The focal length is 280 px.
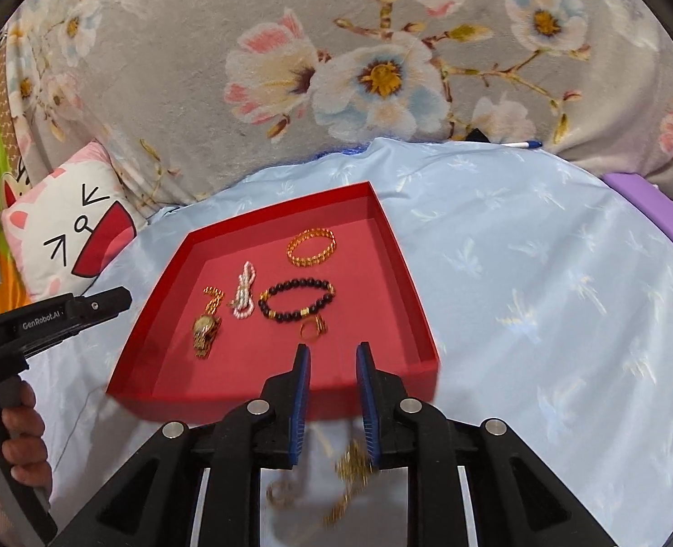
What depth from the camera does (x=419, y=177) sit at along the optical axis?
0.343 metres

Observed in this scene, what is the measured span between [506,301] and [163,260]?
1.510 ft

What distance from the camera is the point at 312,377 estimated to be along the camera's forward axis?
7.57 inches

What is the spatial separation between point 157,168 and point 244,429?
0.631 meters

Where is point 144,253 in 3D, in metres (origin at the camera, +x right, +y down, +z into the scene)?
(-0.344, -0.039, 0.419)

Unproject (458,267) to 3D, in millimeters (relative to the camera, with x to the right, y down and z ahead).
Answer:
(113, -6, 242)

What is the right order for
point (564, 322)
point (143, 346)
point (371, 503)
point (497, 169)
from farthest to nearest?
point (497, 169) → point (143, 346) → point (564, 322) → point (371, 503)

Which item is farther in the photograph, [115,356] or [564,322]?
[115,356]

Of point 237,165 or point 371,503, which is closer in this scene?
point 371,503

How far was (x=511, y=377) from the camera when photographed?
5.95 inches

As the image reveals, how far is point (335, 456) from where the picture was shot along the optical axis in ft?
0.468

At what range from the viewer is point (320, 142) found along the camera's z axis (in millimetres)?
464

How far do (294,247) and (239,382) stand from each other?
0.170 metres

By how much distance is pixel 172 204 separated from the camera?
1.874 feet

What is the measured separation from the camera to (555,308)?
177 mm

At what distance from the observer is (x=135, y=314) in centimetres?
30.9

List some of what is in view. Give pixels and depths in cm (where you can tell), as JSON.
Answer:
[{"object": "pearl strand", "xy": [245, 291]}, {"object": "gold watch", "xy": [205, 334], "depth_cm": 22.6}, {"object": "gold bangle", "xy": [311, 248]}, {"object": "gold ring", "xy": [312, 328]}, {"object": "black bead bracelet", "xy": [296, 299]}, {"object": "red tray", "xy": [403, 270], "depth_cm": 19.4}]

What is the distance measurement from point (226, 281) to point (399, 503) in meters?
0.278
